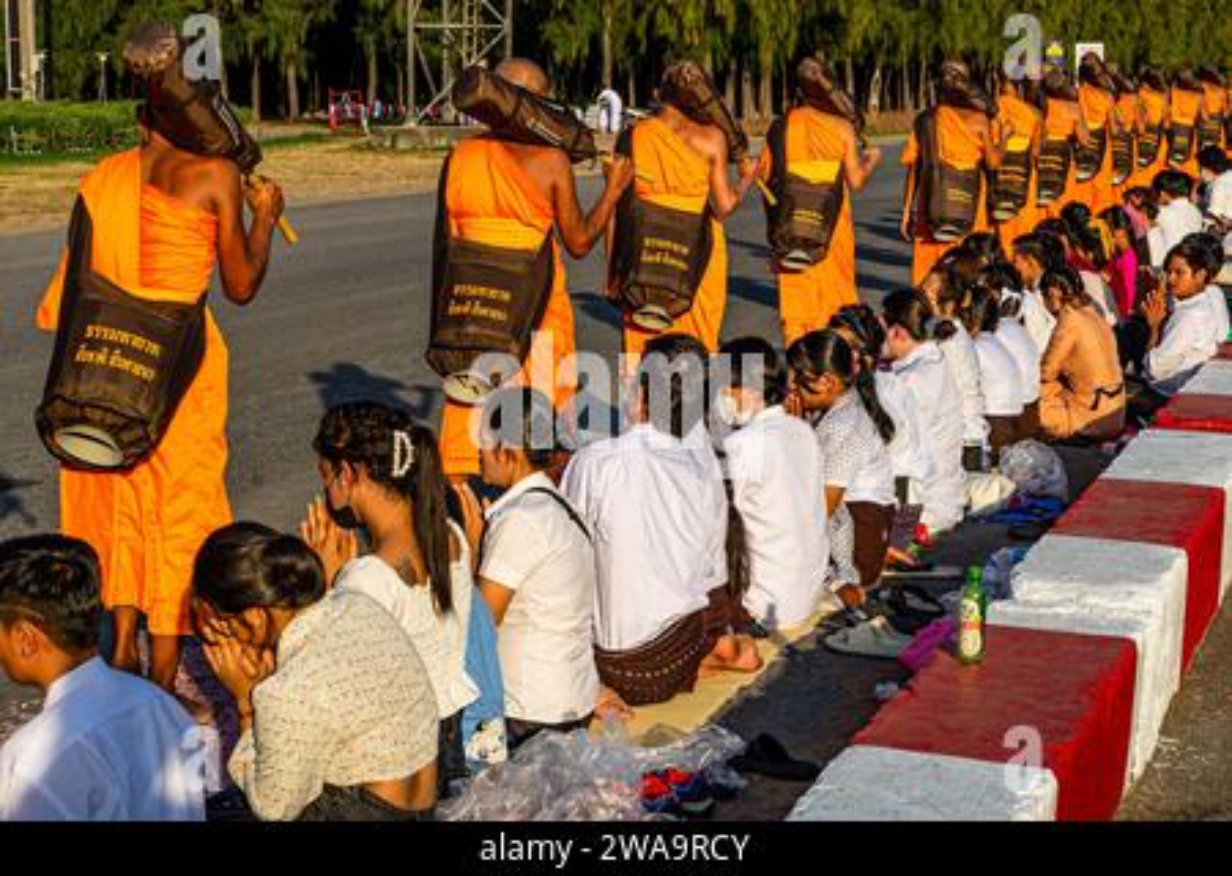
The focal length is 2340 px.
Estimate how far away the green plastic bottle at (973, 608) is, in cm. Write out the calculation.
Edge pixels: (974, 565), (969, 662)
Real size ≈ 25.2 cm
Size in pixels = sqrt((974 - 969)^2 + (662 - 565)^2) = 97 px
Depth = focal length * real size / size in pixels = 2340 * 25.2 / 97 = 607.9 cm
